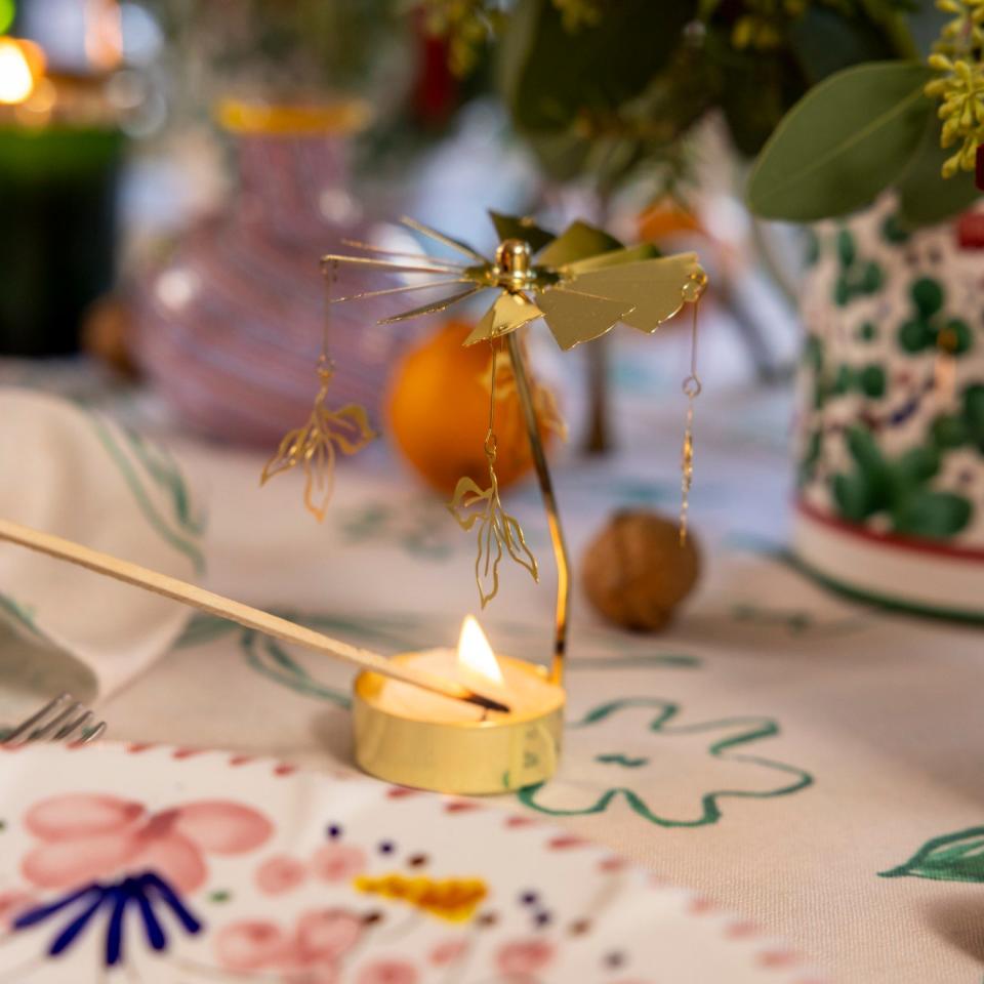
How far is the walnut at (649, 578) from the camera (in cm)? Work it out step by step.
Endpoints: (641, 508), (641, 633)
Real size ≈ 3.1 cm
Apparent size = 633 − 508 = 125 px
Focal length ≈ 2280 px
Distance = focal length × real size ÷ apparent size = 2280 × 3.1 ÷ 125 = 56.5 cm
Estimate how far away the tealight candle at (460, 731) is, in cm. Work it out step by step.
Endpoints: (352, 705), (564, 705)
Real size ≈ 4.4 cm
Apparent size = 564 − 352 = 212 px
Distance = focal length × real size ÷ apparent size = 2280 × 4.4 ÷ 212 = 47.3 cm
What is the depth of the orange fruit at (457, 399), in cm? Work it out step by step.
Endpoints: (400, 359), (530, 472)
Real size ≈ 5.1 cm
Apparent size = √((530 − 400)² + (472 − 359)²) = 172 px
Distance = focal length × real size ÷ apparent size = 2280 × 5.1 ÷ 172 = 67.6 cm
